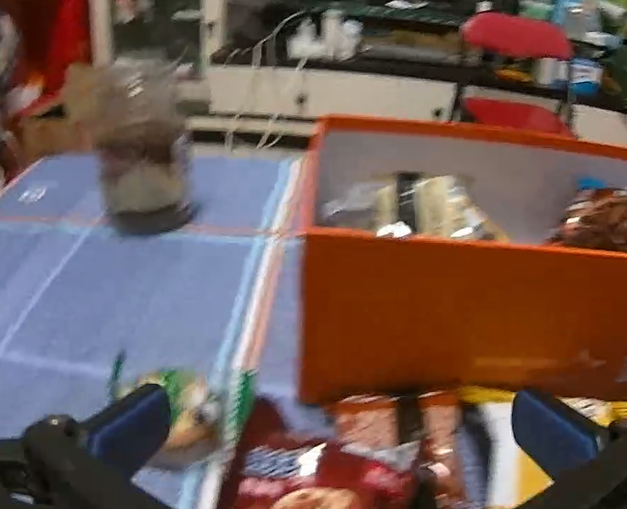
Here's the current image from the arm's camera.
The actual distance between the spot at (296, 123) and the spot at (419, 232) is close to 1.346 m.
When the spot at (622, 442) and the spot at (296, 123) are compared by distance to the camera, the closer is the spot at (622, 442).
Measured from the camera, the farther of the spot at (414, 358) and the spot at (503, 217) is the spot at (503, 217).
Depth comparison of the spot at (32, 110) and the spot at (419, 232): the farther is the spot at (32, 110).
Relative to the camera, the spot at (165, 483) sits at a depth of 0.226 m.
The spot at (32, 110) and the spot at (414, 358) are 1.551 m apart.
The spot at (622, 442) lies at a distance from the spot at (165, 483) of about 0.207 m.
